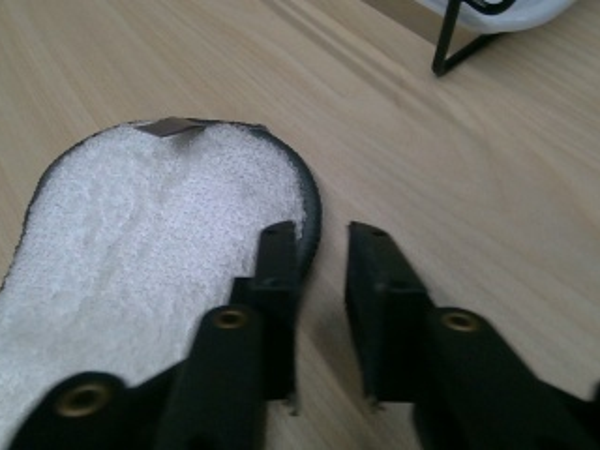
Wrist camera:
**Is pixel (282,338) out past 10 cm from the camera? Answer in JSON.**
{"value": false}

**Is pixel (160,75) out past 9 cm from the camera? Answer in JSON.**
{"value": true}

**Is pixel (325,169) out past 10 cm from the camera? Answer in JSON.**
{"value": true}

